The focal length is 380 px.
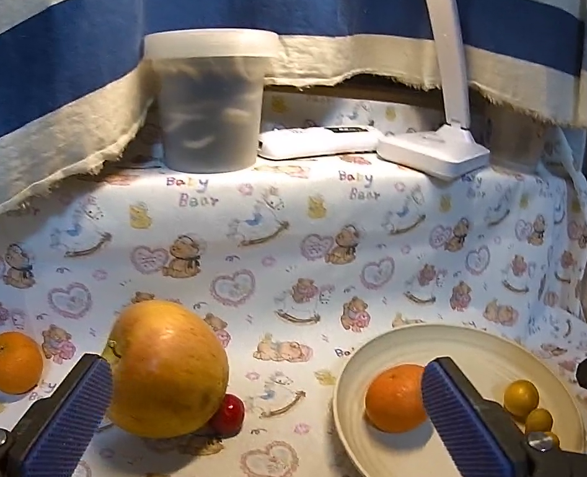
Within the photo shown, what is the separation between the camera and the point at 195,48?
23.0 cm

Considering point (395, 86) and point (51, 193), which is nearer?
point (51, 193)

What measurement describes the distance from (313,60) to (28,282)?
300 millimetres

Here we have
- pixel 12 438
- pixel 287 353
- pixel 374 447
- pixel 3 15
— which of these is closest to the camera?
pixel 12 438

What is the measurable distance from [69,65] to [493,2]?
14.04 inches

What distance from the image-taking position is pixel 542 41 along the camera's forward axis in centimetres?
27.3

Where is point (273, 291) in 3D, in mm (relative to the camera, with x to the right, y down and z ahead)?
(-17, 44, 315)

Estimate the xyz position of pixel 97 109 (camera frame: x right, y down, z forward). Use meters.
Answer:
(-0.122, -0.083, 0.209)

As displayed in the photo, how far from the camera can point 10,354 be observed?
21.5 centimetres

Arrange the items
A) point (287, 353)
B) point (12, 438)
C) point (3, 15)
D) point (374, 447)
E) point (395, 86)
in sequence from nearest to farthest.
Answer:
point (12, 438) < point (3, 15) < point (374, 447) < point (287, 353) < point (395, 86)

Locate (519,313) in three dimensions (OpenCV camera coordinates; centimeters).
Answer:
(26.8, 8.5, 38.7)

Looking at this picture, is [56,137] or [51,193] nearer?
[56,137]

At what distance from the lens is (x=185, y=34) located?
0.226m

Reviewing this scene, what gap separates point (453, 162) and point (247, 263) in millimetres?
195

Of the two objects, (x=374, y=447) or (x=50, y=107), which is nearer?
(x=50, y=107)

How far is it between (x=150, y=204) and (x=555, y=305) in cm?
52.5

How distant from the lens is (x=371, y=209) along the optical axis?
31.3cm

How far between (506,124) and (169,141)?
36.6 centimetres

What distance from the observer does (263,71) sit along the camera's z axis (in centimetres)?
26.8

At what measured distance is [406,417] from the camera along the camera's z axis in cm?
21.3

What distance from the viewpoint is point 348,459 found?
21.4 cm

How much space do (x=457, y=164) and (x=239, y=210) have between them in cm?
19.3

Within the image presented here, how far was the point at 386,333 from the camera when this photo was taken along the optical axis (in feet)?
0.982
